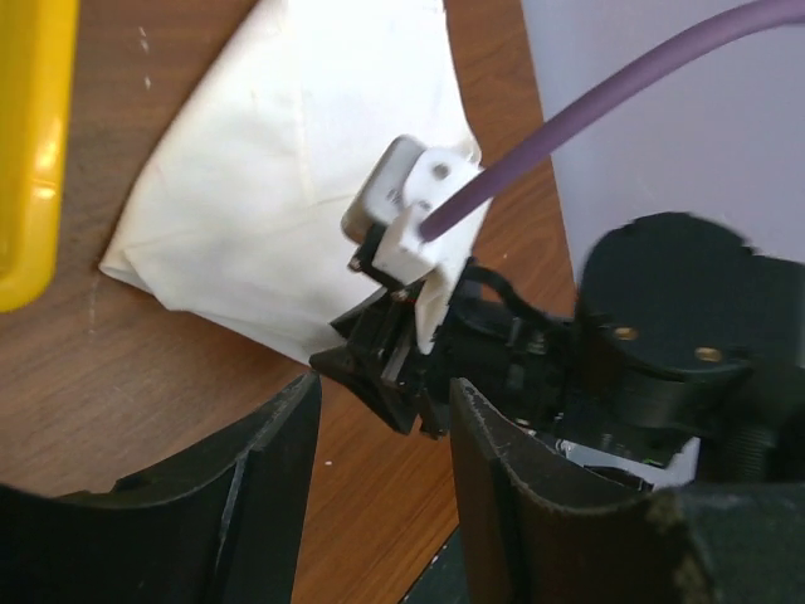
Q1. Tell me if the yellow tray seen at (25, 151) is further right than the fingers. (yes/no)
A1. no

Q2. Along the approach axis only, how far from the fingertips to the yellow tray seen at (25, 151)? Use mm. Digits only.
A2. 78

